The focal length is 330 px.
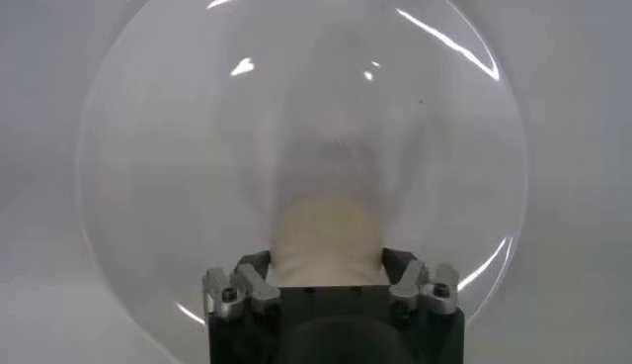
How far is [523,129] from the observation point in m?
0.249

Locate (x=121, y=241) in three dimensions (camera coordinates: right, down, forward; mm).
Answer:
(-138, 38, 228)

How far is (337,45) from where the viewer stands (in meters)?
0.254

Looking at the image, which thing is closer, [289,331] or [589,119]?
[289,331]

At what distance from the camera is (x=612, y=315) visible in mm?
262

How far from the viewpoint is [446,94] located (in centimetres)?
25.3

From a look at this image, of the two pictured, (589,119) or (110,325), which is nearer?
(110,325)

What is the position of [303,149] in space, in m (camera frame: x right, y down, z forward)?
(-0.011, -0.029, 0.252)

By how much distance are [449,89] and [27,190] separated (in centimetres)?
33.2

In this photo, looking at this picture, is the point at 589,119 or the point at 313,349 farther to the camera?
the point at 589,119

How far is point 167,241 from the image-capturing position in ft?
0.774

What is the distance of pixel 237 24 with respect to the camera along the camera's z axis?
0.244m

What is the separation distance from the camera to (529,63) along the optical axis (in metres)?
0.274

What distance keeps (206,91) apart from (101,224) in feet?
0.393

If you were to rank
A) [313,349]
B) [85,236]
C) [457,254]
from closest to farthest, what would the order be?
[313,349] → [85,236] → [457,254]

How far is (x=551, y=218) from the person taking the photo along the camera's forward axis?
0.869 feet

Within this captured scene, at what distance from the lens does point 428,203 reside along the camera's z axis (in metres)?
0.253

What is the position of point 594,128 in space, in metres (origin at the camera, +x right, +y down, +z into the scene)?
(0.235, -0.051, 0.273)

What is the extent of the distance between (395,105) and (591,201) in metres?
0.183

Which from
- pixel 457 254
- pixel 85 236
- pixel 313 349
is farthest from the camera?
pixel 457 254

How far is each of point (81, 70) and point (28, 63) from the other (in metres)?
0.040

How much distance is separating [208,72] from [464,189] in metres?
0.215

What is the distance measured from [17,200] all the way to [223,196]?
156 mm
